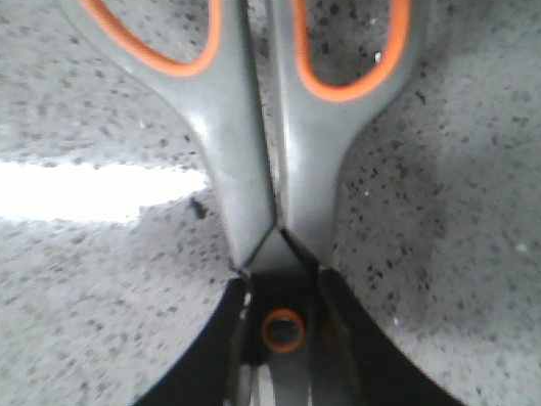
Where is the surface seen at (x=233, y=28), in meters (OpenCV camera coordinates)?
(-0.008, -0.036, 0.103)

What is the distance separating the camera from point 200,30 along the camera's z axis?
0.142m

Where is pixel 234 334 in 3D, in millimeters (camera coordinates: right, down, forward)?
(-6, 24, 93)

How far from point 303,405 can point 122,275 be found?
75 millimetres

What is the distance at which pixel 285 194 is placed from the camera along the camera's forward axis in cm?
11.0

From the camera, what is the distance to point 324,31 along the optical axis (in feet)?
0.466

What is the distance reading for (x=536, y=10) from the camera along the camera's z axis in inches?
5.52

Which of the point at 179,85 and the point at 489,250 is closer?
the point at 179,85

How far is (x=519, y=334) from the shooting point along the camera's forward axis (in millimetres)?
162

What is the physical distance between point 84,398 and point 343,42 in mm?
141

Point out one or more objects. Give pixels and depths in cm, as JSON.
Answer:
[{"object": "speckled grey countertop", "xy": [478, 148], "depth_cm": 15.0}, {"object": "scissors", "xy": [254, 148], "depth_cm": 10.8}]

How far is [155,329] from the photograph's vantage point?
16.6 cm

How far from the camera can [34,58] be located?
14.8cm

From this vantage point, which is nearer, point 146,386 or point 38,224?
point 146,386

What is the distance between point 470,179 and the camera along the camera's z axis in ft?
0.498

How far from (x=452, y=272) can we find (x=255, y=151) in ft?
0.280

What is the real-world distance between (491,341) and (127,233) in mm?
121

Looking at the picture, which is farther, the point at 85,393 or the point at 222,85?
the point at 85,393
